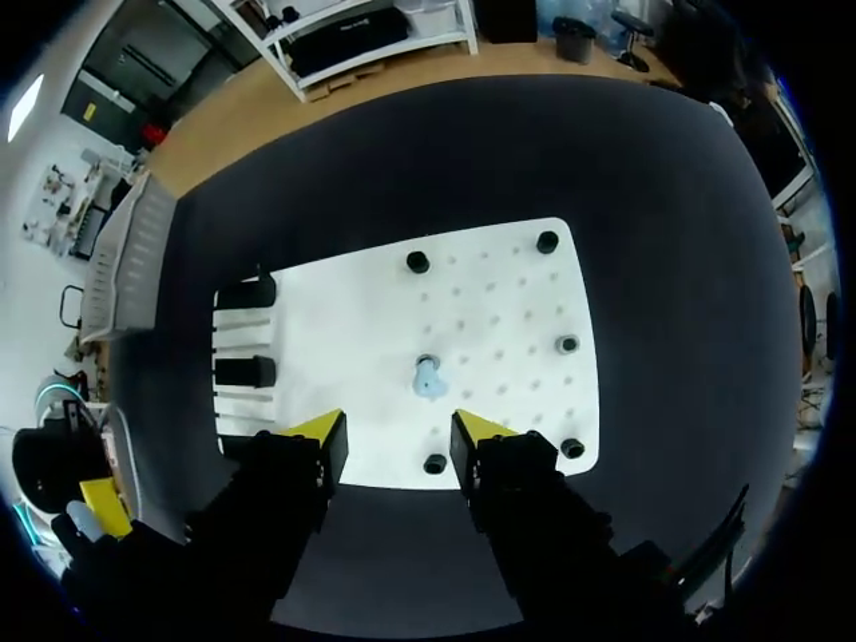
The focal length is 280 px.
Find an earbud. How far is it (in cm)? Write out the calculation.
Location: (428, 380)
Endpoints: (430, 355), (430, 399)
Size in the image = 399 - 355 = 44 px
True size ≈ 2.6 cm
Distance = focal length * true size / size in the image = 280 * 2.6 / 44 = 16.5 cm
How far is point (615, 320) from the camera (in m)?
0.143
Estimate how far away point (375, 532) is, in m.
0.158
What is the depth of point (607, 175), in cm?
15.6
